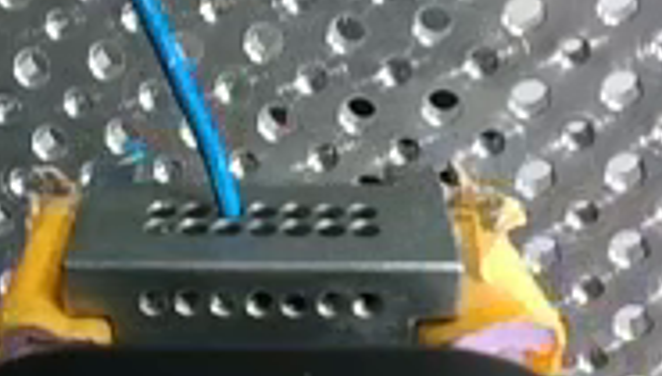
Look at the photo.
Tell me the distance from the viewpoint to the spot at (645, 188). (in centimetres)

About 25.6 centimeters.

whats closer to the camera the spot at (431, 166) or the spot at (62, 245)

The spot at (62, 245).

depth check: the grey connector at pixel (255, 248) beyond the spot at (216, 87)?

No.

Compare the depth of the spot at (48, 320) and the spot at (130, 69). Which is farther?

The spot at (130, 69).

